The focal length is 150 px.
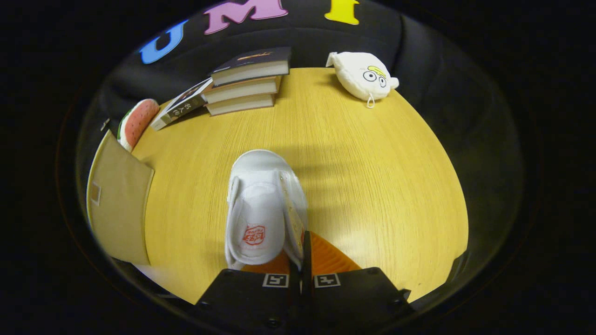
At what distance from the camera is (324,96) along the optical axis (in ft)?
1.029

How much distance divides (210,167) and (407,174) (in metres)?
0.328

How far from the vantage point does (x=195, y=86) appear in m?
0.320

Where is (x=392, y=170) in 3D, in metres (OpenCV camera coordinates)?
(0.138, -0.006, 0.207)

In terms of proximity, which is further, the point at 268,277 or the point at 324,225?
the point at 324,225

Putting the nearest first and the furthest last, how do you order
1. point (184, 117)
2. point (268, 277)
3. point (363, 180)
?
point (268, 277)
point (363, 180)
point (184, 117)

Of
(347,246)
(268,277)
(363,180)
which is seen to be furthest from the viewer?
(363,180)

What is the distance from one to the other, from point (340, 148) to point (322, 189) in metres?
0.083

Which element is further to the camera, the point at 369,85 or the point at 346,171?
the point at 369,85

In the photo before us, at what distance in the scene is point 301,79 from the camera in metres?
0.366

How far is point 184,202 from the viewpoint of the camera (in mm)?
202

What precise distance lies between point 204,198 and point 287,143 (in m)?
0.172

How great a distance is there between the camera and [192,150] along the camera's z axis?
0.259 meters

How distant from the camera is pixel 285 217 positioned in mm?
129

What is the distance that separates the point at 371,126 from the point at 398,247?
0.242 metres

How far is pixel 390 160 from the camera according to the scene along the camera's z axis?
8.51 inches

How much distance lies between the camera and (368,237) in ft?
0.538

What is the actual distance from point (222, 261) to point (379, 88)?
0.459 meters

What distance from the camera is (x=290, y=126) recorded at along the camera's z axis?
0.873ft

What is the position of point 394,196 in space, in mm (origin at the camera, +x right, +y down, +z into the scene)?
(129, 36, 187)

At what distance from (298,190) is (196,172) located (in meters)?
0.198

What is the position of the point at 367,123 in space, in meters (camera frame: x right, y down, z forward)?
(0.125, -0.112, 0.263)

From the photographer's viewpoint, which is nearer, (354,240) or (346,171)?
(354,240)
